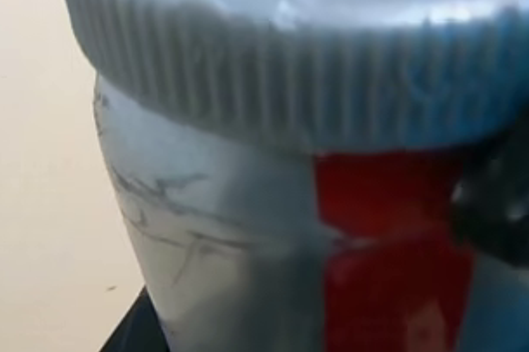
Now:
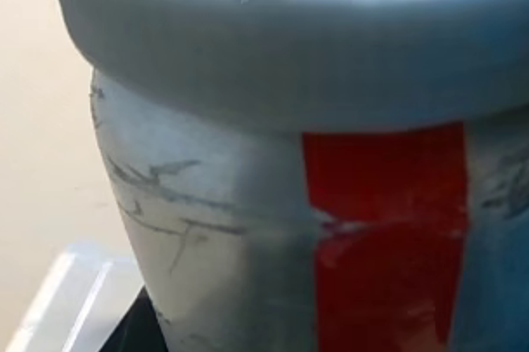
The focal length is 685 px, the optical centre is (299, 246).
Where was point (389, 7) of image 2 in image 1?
moved
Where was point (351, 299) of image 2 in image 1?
moved
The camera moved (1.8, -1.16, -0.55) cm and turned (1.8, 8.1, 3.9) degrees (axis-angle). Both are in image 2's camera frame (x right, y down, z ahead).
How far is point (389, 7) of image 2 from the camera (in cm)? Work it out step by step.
In image 1: it moved, so can't triangulate
Depth ≈ 4.5 cm
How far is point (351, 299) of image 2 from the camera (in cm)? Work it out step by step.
In image 1: it moved, so can't triangulate
Depth ≈ 6.1 cm
